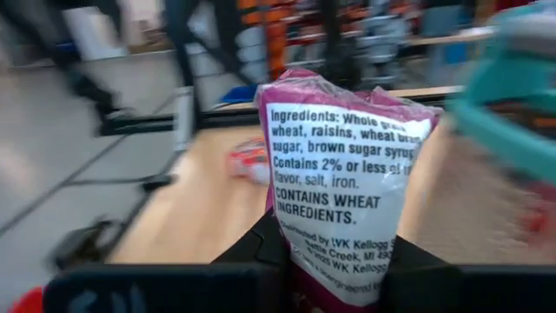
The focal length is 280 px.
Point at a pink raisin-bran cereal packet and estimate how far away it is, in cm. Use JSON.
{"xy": [344, 140], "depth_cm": 5.5}
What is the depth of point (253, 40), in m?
2.581
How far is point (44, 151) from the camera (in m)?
2.760
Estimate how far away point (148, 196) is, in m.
0.468
